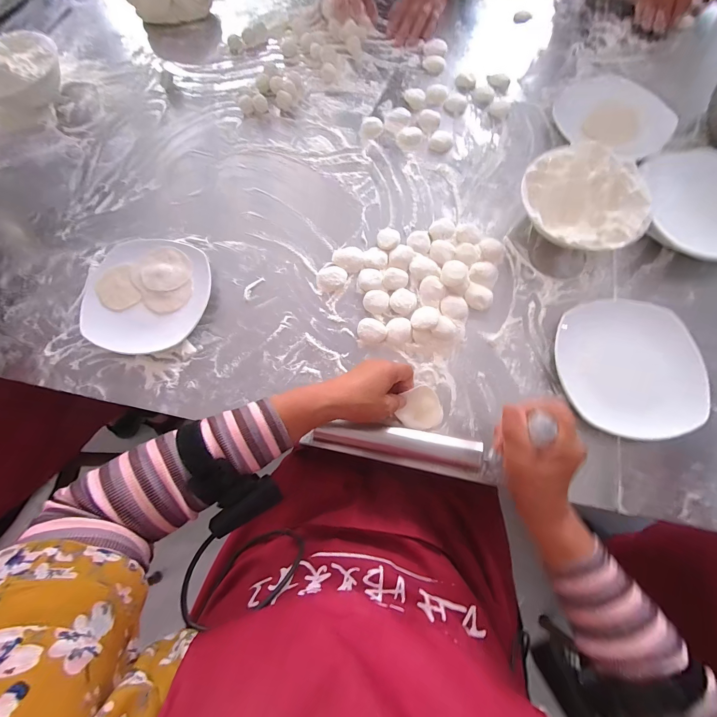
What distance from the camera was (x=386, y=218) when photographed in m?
0.506

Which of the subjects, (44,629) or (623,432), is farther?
(623,432)

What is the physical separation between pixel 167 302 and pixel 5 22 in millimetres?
781

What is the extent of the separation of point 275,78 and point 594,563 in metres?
0.853

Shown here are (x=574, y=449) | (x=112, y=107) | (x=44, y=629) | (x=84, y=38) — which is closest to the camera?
(x=44, y=629)

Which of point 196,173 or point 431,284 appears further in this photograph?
point 196,173

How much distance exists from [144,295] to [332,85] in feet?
1.703

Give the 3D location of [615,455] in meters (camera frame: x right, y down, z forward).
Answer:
(0.319, 0.121, 0.394)

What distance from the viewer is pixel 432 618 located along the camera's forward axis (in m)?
0.301

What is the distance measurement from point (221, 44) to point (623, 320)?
877mm

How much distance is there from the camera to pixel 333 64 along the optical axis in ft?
1.963

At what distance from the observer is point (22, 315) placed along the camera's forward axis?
47.8 cm

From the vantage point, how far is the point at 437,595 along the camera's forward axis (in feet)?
1.077

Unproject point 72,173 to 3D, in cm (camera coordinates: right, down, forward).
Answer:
(-50.0, -32.3, 55.3)

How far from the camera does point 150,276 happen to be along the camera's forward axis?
47.6 cm

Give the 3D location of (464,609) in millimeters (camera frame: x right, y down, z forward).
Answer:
(108, 255, 321)

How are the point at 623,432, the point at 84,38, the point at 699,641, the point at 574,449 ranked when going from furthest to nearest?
the point at 84,38 → the point at 699,641 → the point at 623,432 → the point at 574,449

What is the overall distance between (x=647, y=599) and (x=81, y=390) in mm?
679

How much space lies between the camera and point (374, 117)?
1.868 feet

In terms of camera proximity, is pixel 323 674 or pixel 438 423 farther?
pixel 438 423

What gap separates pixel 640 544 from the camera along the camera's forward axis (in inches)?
23.04

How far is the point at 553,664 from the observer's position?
284 mm

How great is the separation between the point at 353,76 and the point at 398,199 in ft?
0.986
